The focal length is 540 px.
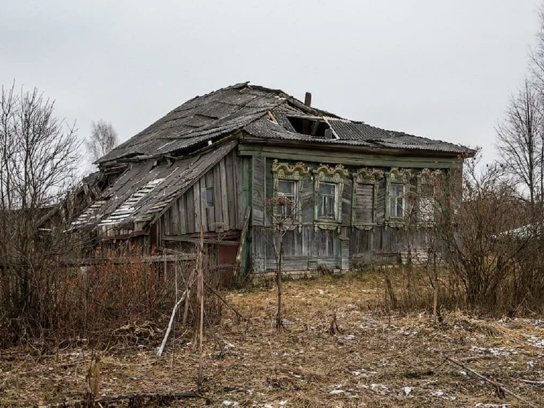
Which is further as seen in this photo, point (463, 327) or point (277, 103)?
point (277, 103)

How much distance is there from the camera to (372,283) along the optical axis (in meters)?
13.9

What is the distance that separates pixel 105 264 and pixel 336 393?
415 centimetres

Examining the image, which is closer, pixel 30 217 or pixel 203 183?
pixel 30 217

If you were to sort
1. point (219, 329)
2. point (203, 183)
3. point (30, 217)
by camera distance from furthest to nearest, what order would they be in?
point (203, 183) → point (219, 329) → point (30, 217)

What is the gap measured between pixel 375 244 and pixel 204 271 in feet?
28.8

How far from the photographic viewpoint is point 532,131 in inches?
891

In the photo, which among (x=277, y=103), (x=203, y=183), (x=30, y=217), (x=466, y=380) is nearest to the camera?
(x=466, y=380)

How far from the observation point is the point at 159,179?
49.1 feet

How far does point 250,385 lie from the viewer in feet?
19.1

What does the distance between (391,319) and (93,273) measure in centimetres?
478

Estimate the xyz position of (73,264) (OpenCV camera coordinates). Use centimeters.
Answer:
(-277, 84, 769)

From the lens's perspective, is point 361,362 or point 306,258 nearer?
point 361,362

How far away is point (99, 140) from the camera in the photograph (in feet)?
156

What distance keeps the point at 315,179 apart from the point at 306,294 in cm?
373

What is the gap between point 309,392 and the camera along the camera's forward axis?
559cm

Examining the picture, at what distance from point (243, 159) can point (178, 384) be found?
8713 millimetres

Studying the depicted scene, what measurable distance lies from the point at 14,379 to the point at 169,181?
853 cm

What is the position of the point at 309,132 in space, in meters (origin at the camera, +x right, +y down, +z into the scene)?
(1.22, -2.35, 17.82)

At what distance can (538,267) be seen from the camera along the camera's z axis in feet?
30.5

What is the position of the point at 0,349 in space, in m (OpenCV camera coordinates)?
(-3.38, 1.81, 6.88)

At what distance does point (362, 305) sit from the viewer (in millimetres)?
10337

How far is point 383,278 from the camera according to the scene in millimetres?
14140
